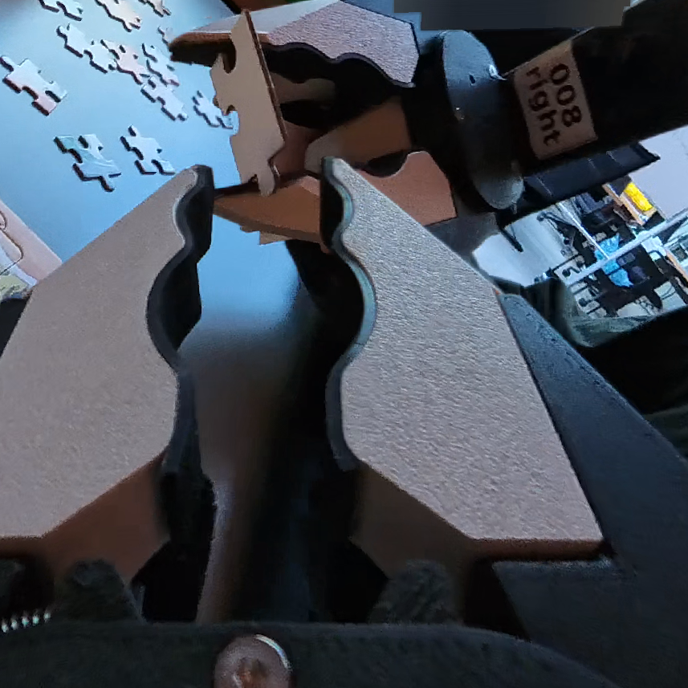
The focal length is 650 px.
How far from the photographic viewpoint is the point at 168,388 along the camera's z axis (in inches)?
3.17

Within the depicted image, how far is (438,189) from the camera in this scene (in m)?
0.222

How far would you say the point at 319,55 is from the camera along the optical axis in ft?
0.589

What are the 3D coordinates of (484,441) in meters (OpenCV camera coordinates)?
(0.015, 0.010, 0.078)

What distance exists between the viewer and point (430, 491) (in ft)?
0.239

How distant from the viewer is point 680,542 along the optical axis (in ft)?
0.235

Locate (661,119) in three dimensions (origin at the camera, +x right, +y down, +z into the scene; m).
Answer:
(0.106, -0.078, 0.219)

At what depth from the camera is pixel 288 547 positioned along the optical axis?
0.306 meters

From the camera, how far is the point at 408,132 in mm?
238

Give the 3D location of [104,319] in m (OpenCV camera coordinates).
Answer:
(-0.034, -0.004, 0.088)

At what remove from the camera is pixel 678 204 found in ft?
11.700

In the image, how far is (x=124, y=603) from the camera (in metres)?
0.062
